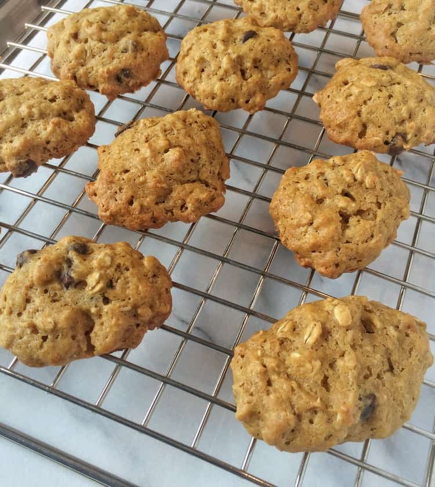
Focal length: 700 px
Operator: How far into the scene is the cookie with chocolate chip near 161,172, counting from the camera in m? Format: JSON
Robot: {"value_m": 0.30}
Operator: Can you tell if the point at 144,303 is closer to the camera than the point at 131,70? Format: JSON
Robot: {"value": true}
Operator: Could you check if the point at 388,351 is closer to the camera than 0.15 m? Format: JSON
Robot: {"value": false}
